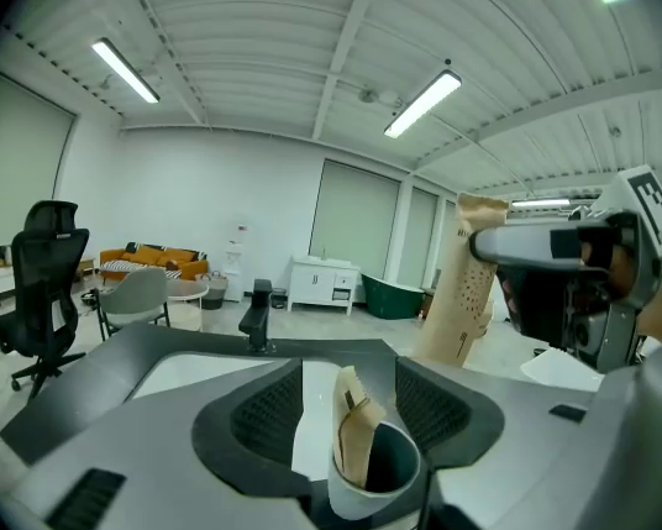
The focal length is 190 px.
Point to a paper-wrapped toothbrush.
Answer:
(353, 426)

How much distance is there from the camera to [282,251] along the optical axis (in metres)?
3.44

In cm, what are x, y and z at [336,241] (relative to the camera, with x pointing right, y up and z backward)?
(10.6, 46.7, -368.7)

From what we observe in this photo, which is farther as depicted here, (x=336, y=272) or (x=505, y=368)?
(x=336, y=272)

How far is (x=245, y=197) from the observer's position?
318.5cm

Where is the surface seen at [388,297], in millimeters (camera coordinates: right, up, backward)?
(1032, -583, -3233)

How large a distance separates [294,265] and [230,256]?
41.70 inches

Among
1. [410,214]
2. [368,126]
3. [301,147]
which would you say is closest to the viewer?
[368,126]

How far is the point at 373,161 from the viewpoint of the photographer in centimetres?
356.2

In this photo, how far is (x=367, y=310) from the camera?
364.2 cm

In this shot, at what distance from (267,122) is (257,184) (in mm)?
1120

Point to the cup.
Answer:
(376,478)

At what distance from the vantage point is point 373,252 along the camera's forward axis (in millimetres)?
3900

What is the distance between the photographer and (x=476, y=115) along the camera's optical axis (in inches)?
65.11

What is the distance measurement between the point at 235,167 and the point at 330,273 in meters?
2.59

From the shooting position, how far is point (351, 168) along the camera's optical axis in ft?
11.66

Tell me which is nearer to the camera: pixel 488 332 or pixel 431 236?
pixel 488 332

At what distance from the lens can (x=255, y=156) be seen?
3.11 metres

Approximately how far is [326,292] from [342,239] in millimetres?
1191
